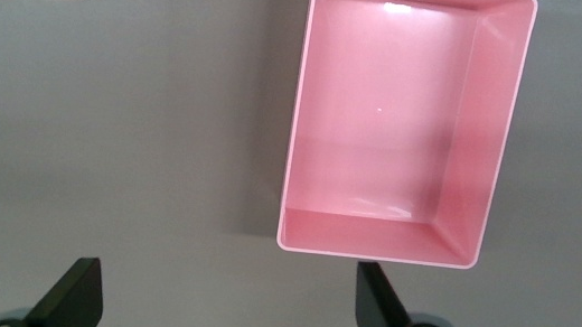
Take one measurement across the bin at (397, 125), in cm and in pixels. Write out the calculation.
Real span ≈ 25.2 cm
Opposite edges: (295, 105), (507, 136)
Span in pixels = √((507 − 295)² + (136 − 105)²) = 214 px
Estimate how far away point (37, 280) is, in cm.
61.2
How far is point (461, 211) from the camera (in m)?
0.55
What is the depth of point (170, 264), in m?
0.61
